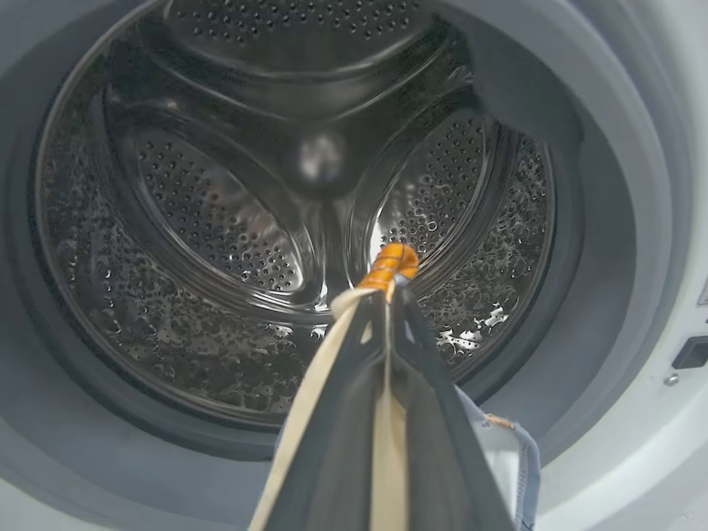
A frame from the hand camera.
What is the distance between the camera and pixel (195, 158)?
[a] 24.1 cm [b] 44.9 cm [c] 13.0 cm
b
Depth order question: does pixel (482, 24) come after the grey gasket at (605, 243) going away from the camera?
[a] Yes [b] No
b
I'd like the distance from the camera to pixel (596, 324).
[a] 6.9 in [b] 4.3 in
a
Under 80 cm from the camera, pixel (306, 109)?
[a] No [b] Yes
b
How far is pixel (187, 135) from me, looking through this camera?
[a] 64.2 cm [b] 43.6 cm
b
